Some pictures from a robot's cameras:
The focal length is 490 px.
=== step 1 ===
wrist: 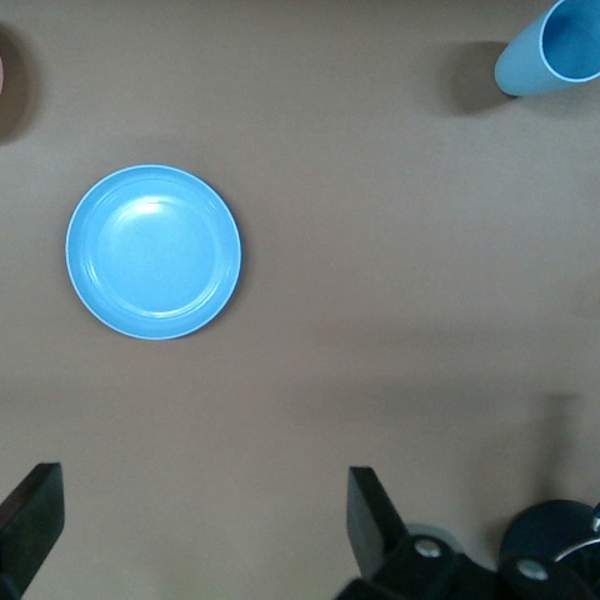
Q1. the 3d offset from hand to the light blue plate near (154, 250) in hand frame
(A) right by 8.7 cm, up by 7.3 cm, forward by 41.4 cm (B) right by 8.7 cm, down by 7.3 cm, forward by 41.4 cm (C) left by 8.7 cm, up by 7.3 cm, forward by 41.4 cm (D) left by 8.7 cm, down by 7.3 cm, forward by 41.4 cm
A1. C

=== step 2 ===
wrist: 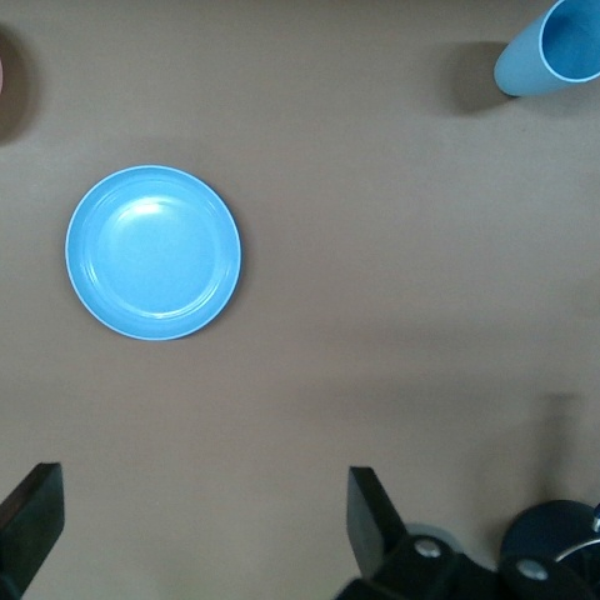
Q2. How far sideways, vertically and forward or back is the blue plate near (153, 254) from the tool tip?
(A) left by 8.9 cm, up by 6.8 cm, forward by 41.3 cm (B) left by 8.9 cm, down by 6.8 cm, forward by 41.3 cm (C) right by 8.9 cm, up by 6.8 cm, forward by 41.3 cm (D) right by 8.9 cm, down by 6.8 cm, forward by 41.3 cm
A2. A

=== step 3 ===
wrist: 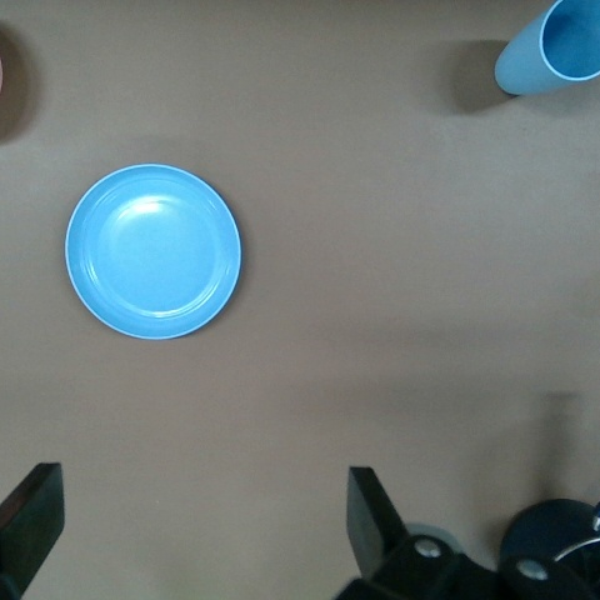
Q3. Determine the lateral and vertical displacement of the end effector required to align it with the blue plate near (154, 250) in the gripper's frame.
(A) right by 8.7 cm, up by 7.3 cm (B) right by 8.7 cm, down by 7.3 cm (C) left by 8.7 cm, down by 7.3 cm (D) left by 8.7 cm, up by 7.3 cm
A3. D

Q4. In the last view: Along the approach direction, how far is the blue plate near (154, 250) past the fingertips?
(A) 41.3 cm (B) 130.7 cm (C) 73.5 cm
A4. A

